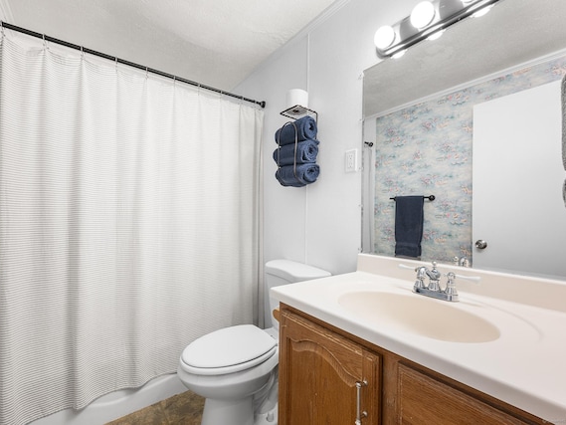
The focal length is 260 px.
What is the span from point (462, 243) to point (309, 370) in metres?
0.72

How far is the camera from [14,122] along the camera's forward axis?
116cm

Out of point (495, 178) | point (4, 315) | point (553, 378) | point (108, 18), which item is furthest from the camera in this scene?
point (108, 18)

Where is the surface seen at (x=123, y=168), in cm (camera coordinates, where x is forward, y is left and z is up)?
(144, 91, 25)

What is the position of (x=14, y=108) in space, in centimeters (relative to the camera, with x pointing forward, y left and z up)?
(116, 125, 48)

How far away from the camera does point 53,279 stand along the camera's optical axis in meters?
1.23

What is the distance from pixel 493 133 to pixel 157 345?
1.94 meters

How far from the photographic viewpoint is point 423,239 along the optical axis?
108 cm

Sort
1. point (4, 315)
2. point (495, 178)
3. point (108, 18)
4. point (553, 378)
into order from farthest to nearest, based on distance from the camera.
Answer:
point (108, 18) > point (4, 315) > point (495, 178) > point (553, 378)

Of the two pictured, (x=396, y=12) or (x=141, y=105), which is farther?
(x=141, y=105)

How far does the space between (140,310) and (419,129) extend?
5.61ft

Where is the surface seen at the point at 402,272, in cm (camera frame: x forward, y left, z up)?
(110, -50, -25)

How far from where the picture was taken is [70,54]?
131 cm

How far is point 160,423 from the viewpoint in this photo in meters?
1.37

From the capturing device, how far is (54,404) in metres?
1.23

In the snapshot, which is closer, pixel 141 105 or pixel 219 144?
pixel 141 105

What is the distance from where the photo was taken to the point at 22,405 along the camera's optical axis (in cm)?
115

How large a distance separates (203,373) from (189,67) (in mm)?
2045

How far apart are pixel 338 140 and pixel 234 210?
873 millimetres

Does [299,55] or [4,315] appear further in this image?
[299,55]

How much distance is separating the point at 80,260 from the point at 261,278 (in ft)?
3.75

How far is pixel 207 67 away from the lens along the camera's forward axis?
1964mm

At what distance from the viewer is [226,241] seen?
70.8 inches
